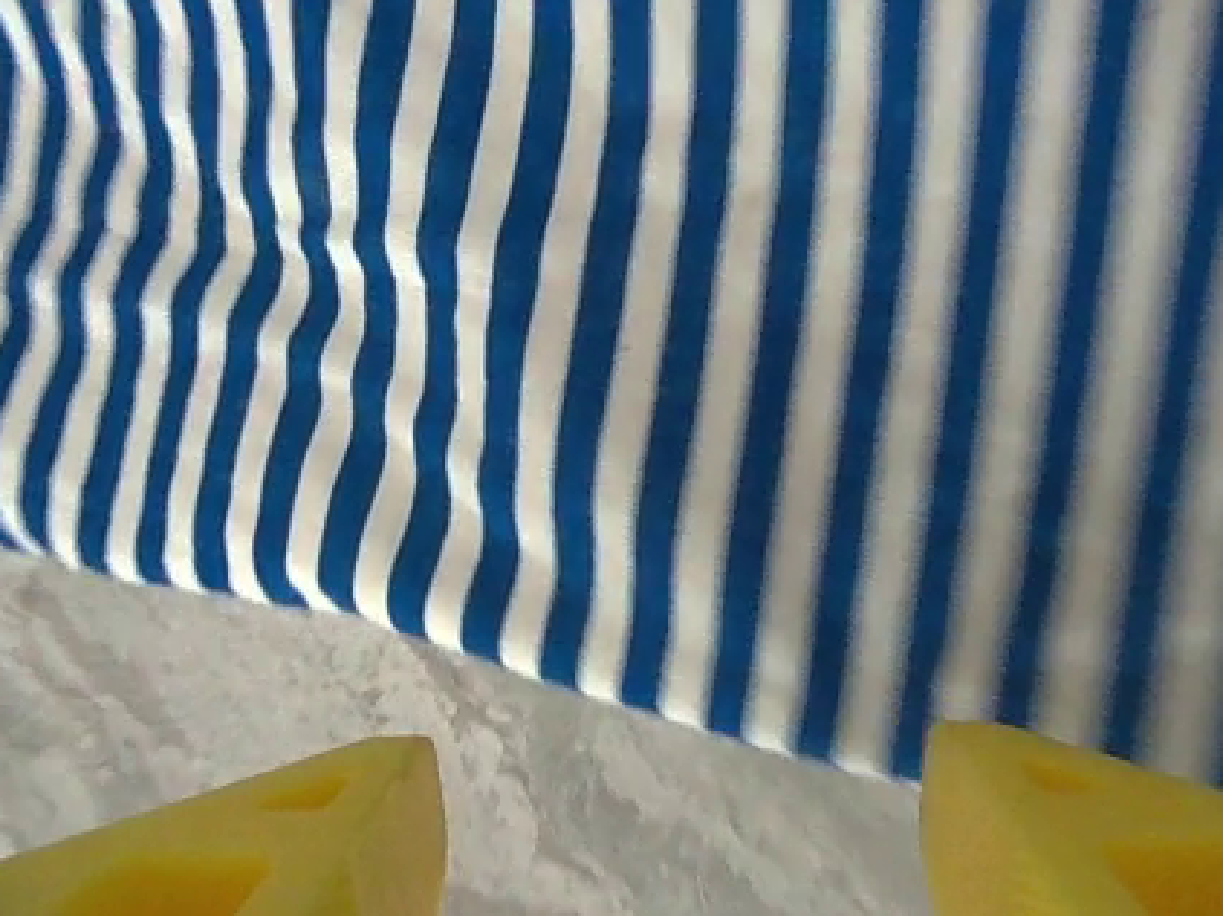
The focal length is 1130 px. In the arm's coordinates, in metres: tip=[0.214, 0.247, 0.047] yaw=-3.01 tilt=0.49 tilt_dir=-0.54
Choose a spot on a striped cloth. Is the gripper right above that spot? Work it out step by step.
Striped cloth: at (813, 209)
Spot straight below the gripper: (798, 637)
Error right in the image ≈ 0.002 m
Error up in the image ≈ 0.046 m
Image right, in the arm's axes = (cos(yaw), sin(yaw)) = (cos(-3.01), sin(-3.01)) = (-0.991, -0.131)
Image up, in the arm's axes = (-sin(yaw), cos(yaw)) = (0.131, -0.991)
Move = error right × image right + error up × image up = 0.002 × (-0.991, -0.131) + 0.046 × (0.131, -0.991) = (0.004, -0.046) m
Target = tip + move = (0.214, 0.247) + (0.004, -0.046) = (0.218, 0.201) m
Length of the move = √(0.004² + (-0.046)²) = 0.046 m
Lined up (within 0.02 m)? 0.046 ≥ 0.02, so no
